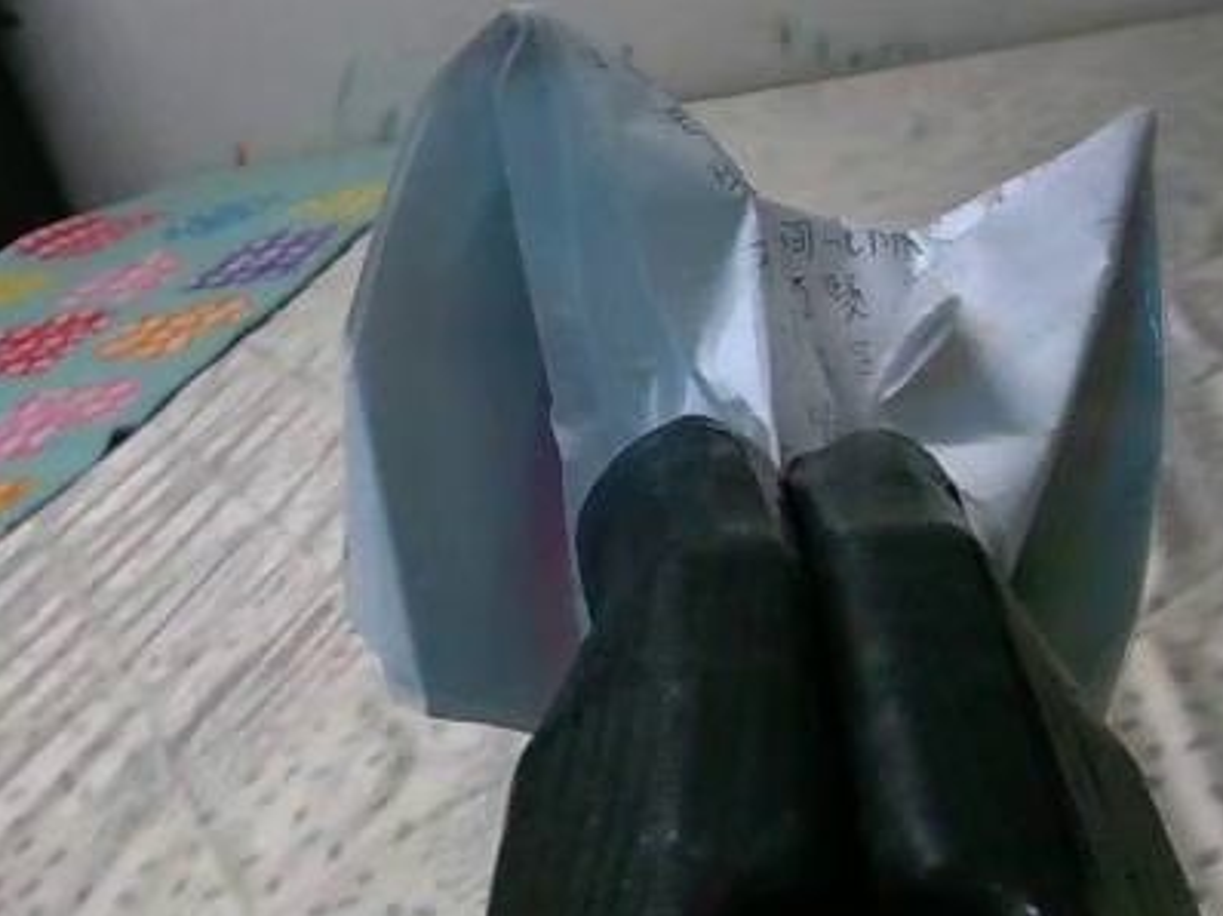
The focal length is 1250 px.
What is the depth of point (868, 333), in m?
0.126
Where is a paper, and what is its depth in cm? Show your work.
Position in the image: (625, 379)
Edge pixels: (345, 370), (1163, 370)
Apparent size = 1163 - 345 = 818 px
True size ≈ 8.1 cm
Distance from the camera = focal length × true size / apparent size = 1250 × 8.1 / 818 = 12.4 cm
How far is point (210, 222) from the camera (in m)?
1.336
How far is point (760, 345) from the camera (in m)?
0.115
